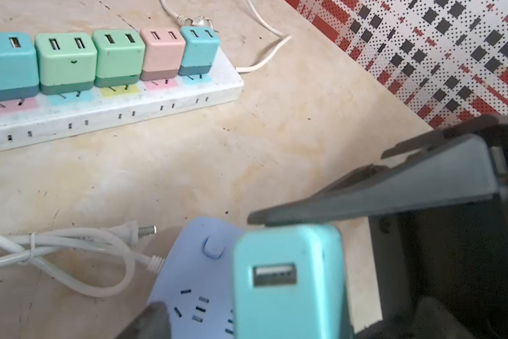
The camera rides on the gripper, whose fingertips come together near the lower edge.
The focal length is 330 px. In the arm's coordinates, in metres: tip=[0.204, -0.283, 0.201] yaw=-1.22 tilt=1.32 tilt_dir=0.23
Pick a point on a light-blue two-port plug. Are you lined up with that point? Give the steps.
Light-blue two-port plug: pixel (290, 320)
Spot straight below the gripper: (290, 322)
Error right in the picture ≈ -0.006 m
Error up in the picture ≈ -0.004 m
Picture right, in the arm's axes = (cos(yaw), sin(yaw)) = (cos(-1.22), sin(-1.22)) = (0.344, -0.939)
Picture up, in the arm's axes = (-sin(yaw), cos(yaw)) = (0.939, 0.344)
Move = error right × picture right + error up × picture up = -0.006 × (0.344, -0.939) + (-0.004) × (0.939, 0.344) = (-0.006, 0.004) m
Goal = tip + move = (0.204, -0.283) + (-0.006, 0.004) = (0.198, -0.279) m
Length of the move = √((-0.006)² + 0.004²) = 0.007 m
Lined up (within 0.02 m)? 0.007 < 0.02, so yes
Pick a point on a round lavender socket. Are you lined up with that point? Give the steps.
Round lavender socket: pixel (192, 299)
Spot straight below the gripper: (290, 322)
Error right in the picture ≈ -0.006 m
Error up in the picture ≈ 0.065 m
Picture right, in the arm's axes = (cos(yaw), sin(yaw)) = (cos(-1.22), sin(-1.22)) = (0.344, -0.939)
Picture up, in the arm's axes = (-sin(yaw), cos(yaw)) = (0.939, 0.344)
Move = error right × picture right + error up × picture up = -0.006 × (0.344, -0.939) + 0.065 × (0.939, 0.344) = (0.059, 0.028) m
Goal = tip + move = (0.204, -0.283) + (0.059, 0.028) = (0.263, -0.255) m
Length of the move = √(0.059² + 0.028²) = 0.065 m
Lined up (within 0.02 m)? 0.065 ≥ 0.02, so no
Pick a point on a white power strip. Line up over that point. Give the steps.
White power strip: pixel (44, 126)
Spot straight below the gripper: (290, 322)
Error right in the picture ≈ -0.152 m
Error up in the picture ≈ 0.173 m
Picture right, in the arm's axes = (cos(yaw), sin(yaw)) = (cos(-1.22), sin(-1.22)) = (0.344, -0.939)
Picture up, in the arm's axes = (-sin(yaw), cos(yaw)) = (0.939, 0.344)
Move = error right × picture right + error up × picture up = -0.152 × (0.344, -0.939) + 0.173 × (0.939, 0.344) = (0.110, 0.202) m
Goal = tip + move = (0.204, -0.283) + (0.110, 0.202) = (0.314, -0.081) m
Length of the move = √(0.110² + 0.202²) = 0.230 m
Already lined up (within 0.02 m)? 0.230 ≥ 0.02, so no
